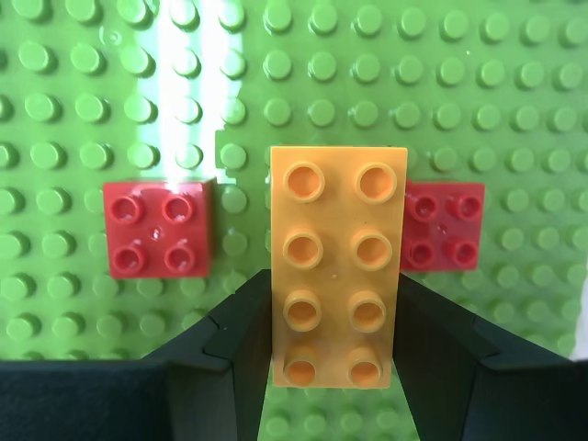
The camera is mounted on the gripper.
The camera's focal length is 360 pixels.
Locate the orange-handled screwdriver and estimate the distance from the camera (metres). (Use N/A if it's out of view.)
N/A
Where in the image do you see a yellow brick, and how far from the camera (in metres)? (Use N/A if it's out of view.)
(x=336, y=261), 0.089 m
